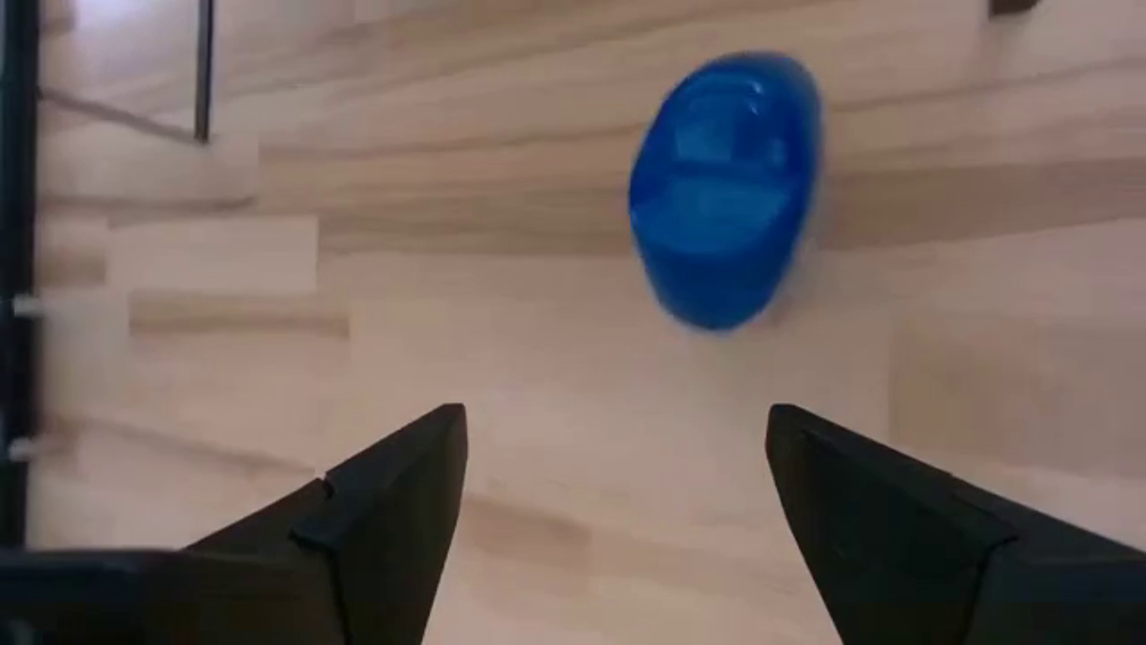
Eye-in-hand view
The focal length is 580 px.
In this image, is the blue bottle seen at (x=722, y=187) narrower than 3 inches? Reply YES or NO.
YES
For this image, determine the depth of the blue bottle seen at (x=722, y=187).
12.7 centimeters or so.
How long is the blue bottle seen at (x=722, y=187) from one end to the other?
Looks like 6.5 centimeters.
